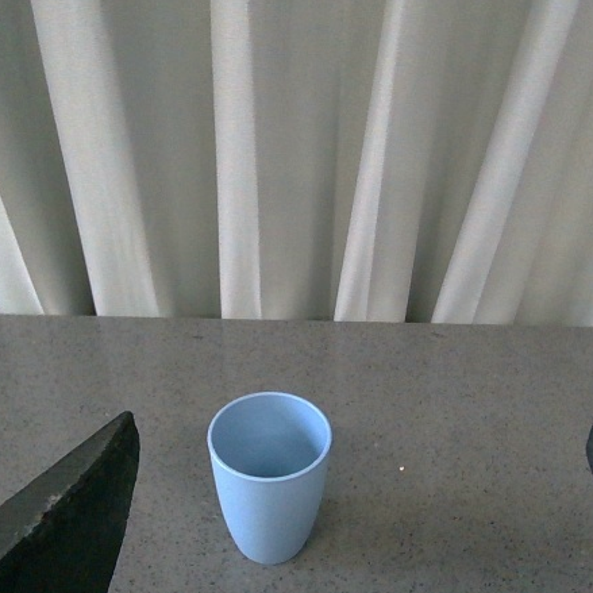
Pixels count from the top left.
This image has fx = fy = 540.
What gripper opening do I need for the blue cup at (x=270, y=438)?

Around 2.8 inches across.

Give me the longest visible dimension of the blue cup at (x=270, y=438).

About 4.6 inches.

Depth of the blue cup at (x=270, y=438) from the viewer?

It's 15.5 inches away.

